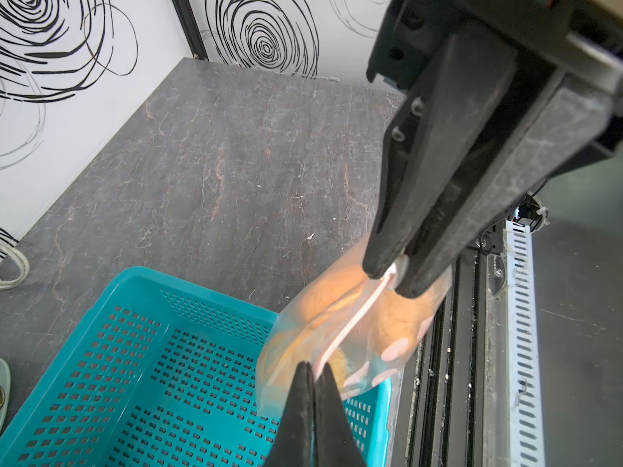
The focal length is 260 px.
> depth of point column 417, row 266
(Unit: cm)
9.7 centimeters.
> Report the depth value at point column 16, row 71. (Unit: cm)
44.2 centimeters.
> Who's closer to the camera, point column 35, row 88 or point column 325, row 394?
Point column 325, row 394.
